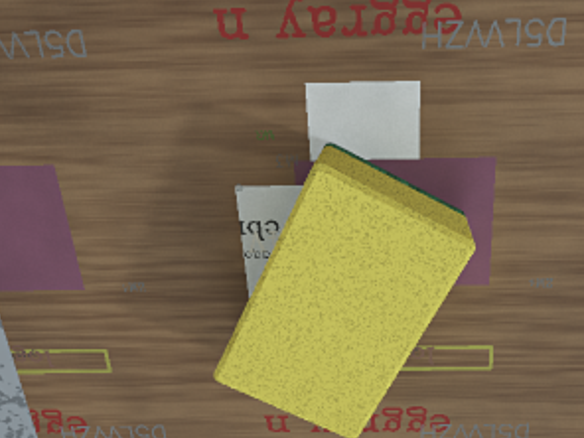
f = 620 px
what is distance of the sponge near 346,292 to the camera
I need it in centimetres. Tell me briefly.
In this image, the depth of the sponge near 346,292 is roughly 22.1 cm.
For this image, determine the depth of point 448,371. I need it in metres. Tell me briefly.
The distance from the camera to point 448,371 is 0.267 m.
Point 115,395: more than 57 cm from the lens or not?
no
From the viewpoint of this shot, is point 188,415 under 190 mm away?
no
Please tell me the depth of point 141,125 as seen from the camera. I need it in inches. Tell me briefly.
In this image, the depth of point 141,125 is roughly 10.1 in.
